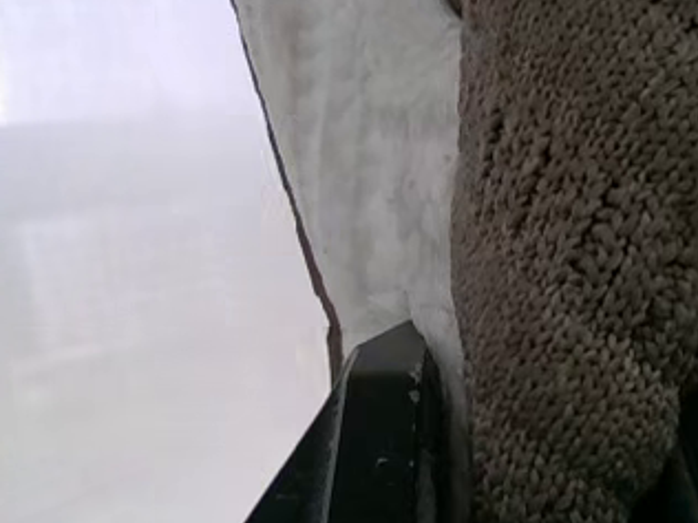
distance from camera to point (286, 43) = 0.12 m
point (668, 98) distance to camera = 0.06 m
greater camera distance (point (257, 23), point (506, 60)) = Point (257, 23)
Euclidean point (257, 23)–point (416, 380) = 0.07 m
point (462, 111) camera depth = 0.08 m
